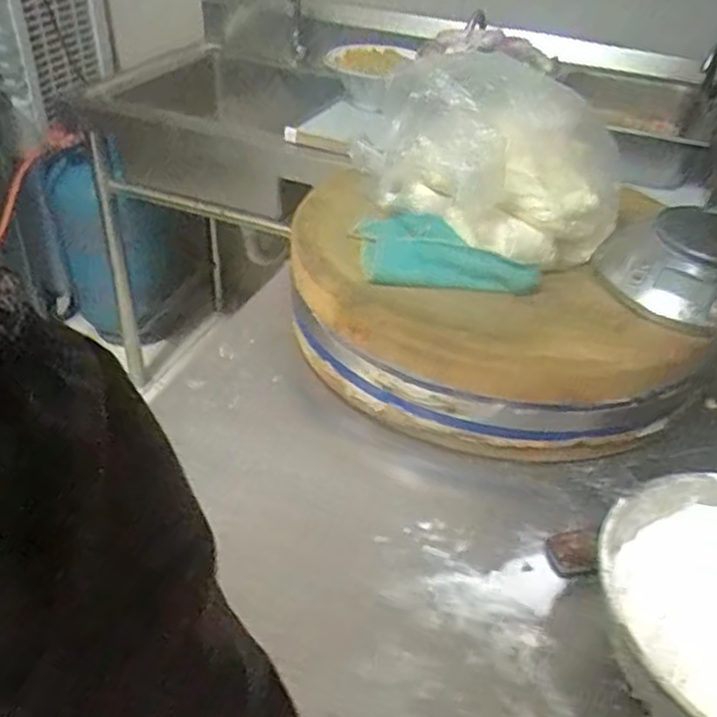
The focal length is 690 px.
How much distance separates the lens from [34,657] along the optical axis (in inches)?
9.28

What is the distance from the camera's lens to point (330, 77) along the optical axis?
4.637 ft

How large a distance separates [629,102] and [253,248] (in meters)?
0.913

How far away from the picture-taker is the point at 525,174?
0.681 meters

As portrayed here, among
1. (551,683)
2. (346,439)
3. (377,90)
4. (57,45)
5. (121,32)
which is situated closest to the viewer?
(551,683)

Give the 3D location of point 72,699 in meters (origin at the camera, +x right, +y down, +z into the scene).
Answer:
(-0.100, 0.120, 0.241)

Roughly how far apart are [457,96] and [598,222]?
18.2 centimetres

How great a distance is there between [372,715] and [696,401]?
422mm

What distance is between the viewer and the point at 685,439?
2.226ft

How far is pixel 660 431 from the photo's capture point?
64.9 cm

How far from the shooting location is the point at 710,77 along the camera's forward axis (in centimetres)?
121.7

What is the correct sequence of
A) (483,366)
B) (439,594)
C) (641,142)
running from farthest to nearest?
(641,142)
(483,366)
(439,594)

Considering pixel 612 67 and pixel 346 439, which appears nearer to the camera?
pixel 346 439

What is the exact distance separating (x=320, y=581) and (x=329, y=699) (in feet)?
0.284

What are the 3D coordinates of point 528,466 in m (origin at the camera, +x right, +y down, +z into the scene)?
(0.157, 0.099, 0.635)

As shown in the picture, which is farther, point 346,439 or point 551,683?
point 346,439

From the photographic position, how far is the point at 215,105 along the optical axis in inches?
66.03

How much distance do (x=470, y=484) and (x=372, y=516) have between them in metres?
0.110

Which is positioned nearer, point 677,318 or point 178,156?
point 677,318

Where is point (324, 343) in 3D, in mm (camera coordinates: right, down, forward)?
(-33, -15, 669)

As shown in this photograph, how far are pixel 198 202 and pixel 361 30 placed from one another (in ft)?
1.705

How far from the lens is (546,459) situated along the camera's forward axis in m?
0.628

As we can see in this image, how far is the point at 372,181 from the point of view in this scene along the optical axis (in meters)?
0.754
